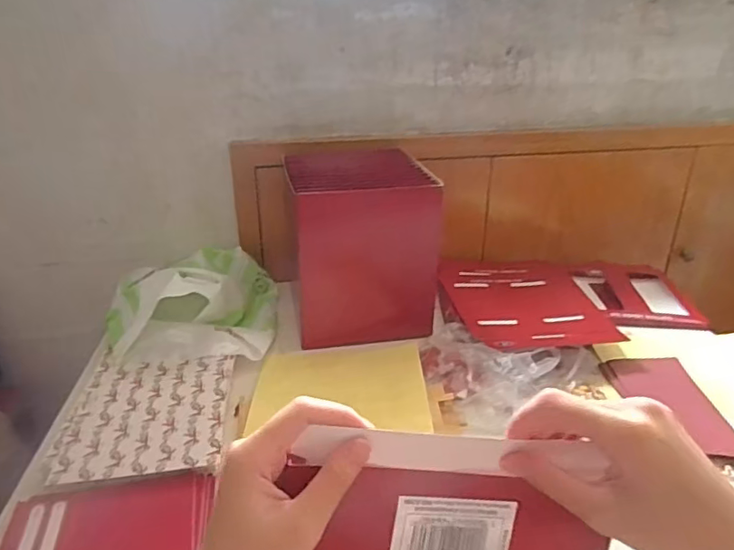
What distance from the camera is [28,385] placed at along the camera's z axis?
98.5 cm

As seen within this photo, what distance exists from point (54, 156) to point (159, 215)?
7.84 inches

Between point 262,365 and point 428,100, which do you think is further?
point 428,100

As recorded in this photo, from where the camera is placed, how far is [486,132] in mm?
971

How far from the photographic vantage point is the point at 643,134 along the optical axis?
105.0 centimetres

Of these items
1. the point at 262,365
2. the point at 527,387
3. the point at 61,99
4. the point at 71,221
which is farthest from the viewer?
the point at 71,221

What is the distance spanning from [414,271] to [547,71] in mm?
474

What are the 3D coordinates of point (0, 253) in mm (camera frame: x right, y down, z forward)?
(-669, -39, 930)

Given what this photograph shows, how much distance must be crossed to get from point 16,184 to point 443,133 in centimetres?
75.4

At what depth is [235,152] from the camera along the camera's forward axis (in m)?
0.888

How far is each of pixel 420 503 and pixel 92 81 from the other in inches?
32.61

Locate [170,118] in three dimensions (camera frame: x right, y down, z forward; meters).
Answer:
(-0.321, -0.256, 0.846)

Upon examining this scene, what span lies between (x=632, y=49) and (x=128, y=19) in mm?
859

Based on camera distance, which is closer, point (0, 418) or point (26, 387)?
point (0, 418)

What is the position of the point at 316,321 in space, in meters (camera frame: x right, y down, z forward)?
(-0.075, 0.068, 0.770)

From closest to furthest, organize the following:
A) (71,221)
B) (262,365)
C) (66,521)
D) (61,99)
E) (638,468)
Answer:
(638,468) → (66,521) → (262,365) → (61,99) → (71,221)

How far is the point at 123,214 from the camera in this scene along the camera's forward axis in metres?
0.925

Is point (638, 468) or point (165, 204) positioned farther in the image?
point (165, 204)

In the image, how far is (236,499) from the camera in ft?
0.836

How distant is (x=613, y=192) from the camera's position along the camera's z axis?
1.088m

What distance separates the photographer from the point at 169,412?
2.001ft

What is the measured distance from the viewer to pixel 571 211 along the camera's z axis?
108.0 cm

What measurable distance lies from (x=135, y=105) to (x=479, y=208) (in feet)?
2.076
